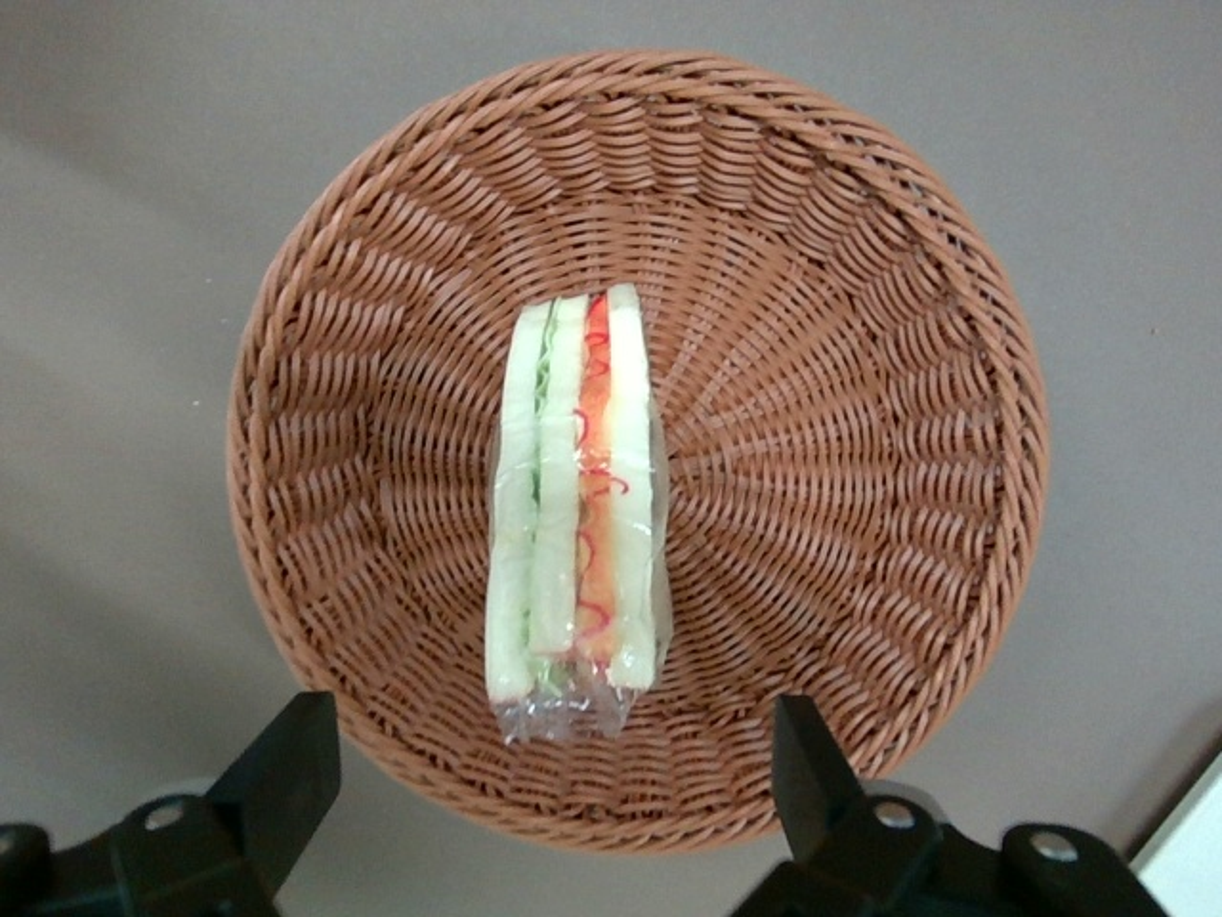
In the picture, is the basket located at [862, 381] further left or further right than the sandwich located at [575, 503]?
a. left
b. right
b
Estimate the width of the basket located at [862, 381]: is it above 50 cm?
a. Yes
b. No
b
